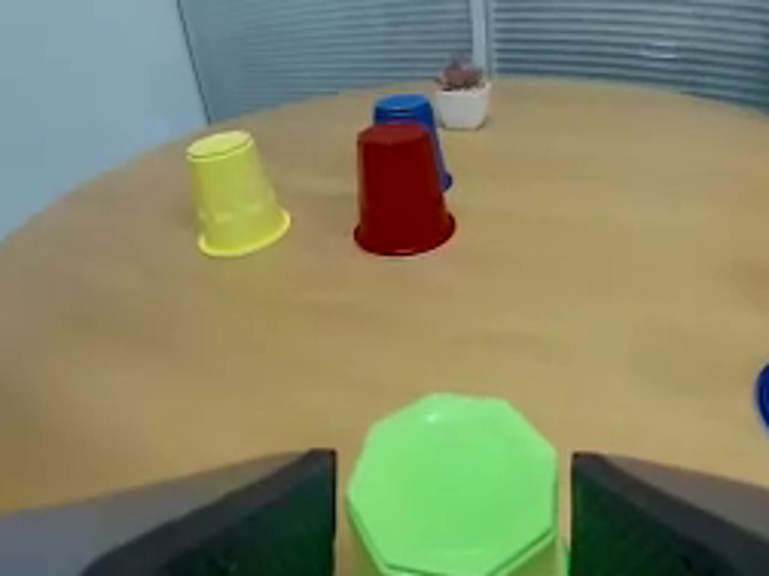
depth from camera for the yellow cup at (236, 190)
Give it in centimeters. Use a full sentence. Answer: The yellow cup at (236, 190) appears at a camera distance of 31.6 cm.
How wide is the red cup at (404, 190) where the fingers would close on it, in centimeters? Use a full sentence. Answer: The breadth of the red cup at (404, 190) is about 5.4 cm.
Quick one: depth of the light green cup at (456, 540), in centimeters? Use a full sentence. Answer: From the viewpoint of this photo, the light green cup at (456, 540) is 9.5 cm away.
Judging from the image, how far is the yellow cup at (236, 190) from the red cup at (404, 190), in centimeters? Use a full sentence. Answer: The Euclidean distance from the yellow cup at (236, 190) to the red cup at (404, 190) measures 12.5 cm.
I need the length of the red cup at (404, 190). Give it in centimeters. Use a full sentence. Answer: In the real world, the longest dimension of the red cup at (404, 190) is about 8.9 cm.
